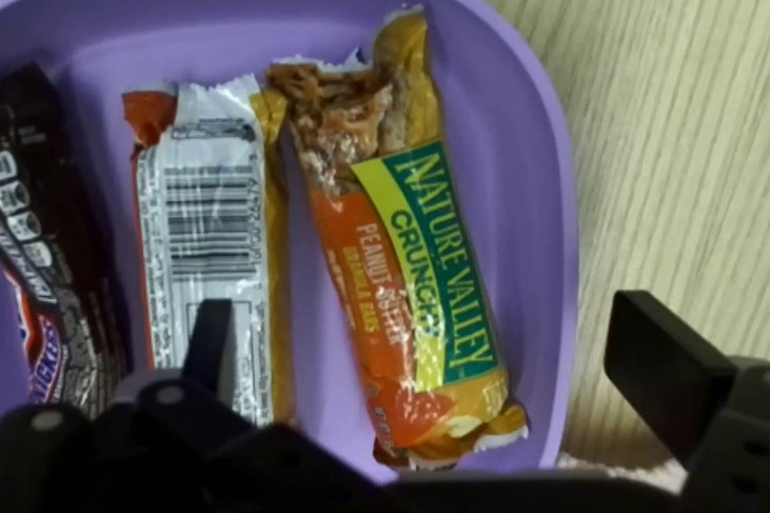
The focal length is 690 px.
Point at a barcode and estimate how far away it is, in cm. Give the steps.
Pixel: (213, 222)
Edge pixels: (208, 167), (215, 278)
Size in the image = sqrt((215 - 208)**2 + (278 - 167)**2) = 111 px
Real size ~ 3.0 cm
Distance from the camera = focal length * real size / size in the image = 690 * 3.0 / 111 = 18.6 cm
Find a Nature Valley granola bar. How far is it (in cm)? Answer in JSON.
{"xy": [418, 280], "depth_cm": 18.6}
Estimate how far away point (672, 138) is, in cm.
19.8
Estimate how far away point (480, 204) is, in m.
0.206
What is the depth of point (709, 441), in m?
0.089
